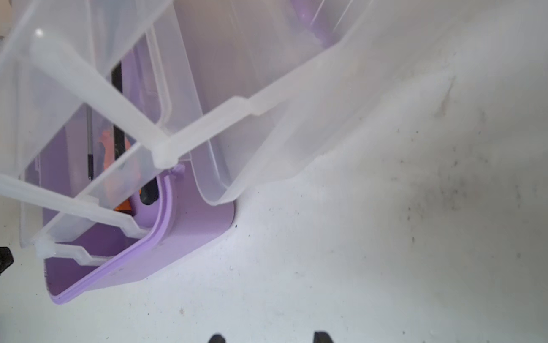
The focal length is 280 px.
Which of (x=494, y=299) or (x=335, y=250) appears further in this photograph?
(x=335, y=250)

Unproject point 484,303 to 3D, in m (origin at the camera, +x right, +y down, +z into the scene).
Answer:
(0.100, 0.059, 0.134)

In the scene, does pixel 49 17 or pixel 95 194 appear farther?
pixel 95 194

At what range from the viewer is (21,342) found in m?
0.379

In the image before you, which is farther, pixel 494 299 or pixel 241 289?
pixel 241 289

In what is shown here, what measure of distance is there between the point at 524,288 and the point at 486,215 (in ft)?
0.110

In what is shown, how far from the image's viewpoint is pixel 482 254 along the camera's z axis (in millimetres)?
138

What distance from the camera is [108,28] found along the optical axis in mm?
73

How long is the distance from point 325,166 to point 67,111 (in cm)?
14.1

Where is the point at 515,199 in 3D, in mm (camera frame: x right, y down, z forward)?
(114, 13, 136)

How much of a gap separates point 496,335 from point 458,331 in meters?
0.015

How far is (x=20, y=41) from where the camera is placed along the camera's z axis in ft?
0.219

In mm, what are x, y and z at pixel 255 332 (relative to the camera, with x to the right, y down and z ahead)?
(-13, 106, 194)

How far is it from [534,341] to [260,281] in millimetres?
145

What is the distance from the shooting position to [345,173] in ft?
0.589

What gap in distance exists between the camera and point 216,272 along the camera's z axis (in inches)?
8.67

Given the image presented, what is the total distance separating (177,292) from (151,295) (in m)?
0.035

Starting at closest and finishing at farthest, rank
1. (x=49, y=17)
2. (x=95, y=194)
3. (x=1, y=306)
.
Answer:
(x=49, y=17) → (x=95, y=194) → (x=1, y=306)

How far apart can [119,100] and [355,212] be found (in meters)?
0.137

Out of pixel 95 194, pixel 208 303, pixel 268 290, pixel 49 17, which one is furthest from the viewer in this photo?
pixel 208 303

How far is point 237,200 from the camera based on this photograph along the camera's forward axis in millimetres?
220

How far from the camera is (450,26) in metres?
0.163

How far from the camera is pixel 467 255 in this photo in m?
0.141
